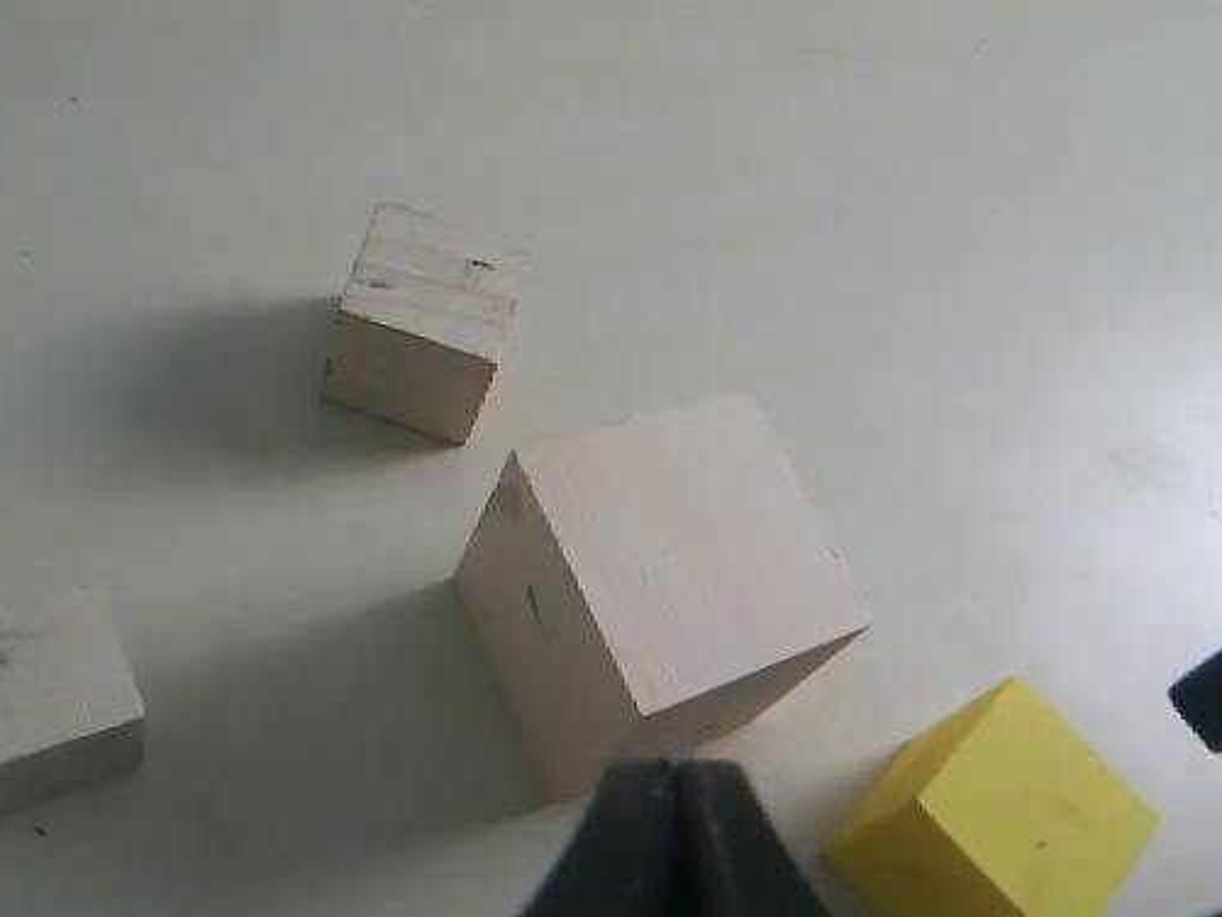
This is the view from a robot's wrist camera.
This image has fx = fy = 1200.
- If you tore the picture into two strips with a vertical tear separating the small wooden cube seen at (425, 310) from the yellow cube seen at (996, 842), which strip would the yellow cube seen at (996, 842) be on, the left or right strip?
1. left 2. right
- 2
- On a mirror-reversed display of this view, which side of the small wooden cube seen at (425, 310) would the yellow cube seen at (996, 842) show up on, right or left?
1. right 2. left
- 2
